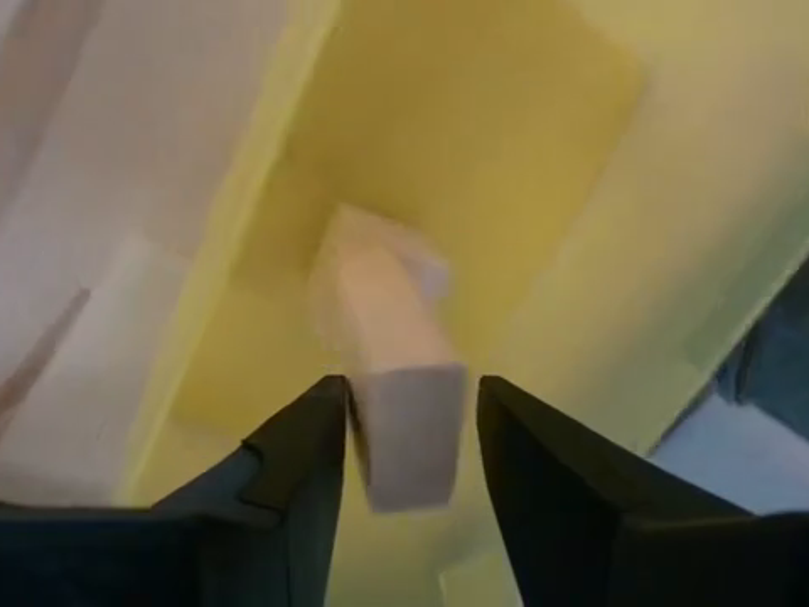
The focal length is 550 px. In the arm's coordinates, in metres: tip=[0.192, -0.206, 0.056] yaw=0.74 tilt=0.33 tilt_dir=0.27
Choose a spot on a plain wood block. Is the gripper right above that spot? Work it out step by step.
Plain wood block: pixel (393, 380)
Going straight down, the gripper lands at: (334, 261)
Error right in the picture ≈ -0.010 m (measured in the arm's xy plane; from this camera angle, the point appears right of the landing spot)
Error up in the picture ≈ 0.014 m (measured in the arm's xy plane; from this camera angle, the point appears below the landing spot)
Picture right, in the arm's axes = (cos(yaw), sin(yaw)) = (cos(0.74), sin(0.74)) = (0.738, 0.674)
Picture up, in the arm's axes = (-sin(yaw), cos(yaw)) = (-0.674, 0.738)
Move = error right · picture right + error up · picture up = -0.010 · (0.738, 0.674) + 0.014 · (-0.674, 0.738) = (-0.017, 0.004) m
New position = tip + move = (0.192, -0.206) + (-0.017, 0.004) = (0.175, -0.202) m
Distance to move = √((-0.017)² + 0.004²) = 0.017 m
Lined up (within 0.02 m)? 0.017 < 0.02, so yes
